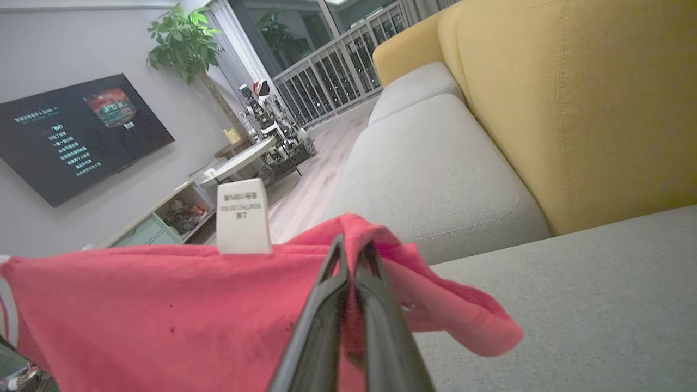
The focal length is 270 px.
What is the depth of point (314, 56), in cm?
378.0
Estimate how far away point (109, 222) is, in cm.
214.9
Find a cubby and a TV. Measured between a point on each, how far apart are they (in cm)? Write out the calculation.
Cubby: at (182, 215), depth ≈ 259.6 cm
TV: at (82, 135), depth ≈ 206.7 cm
Offset across the image ≈ 82.1 cm
Depth offset = 259.6 - 206.7 = 52.9 cm
Total distance = √(offset across the image² + depth offset²) = √(82.1² + 52.9²) = 97.7 cm
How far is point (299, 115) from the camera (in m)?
4.333
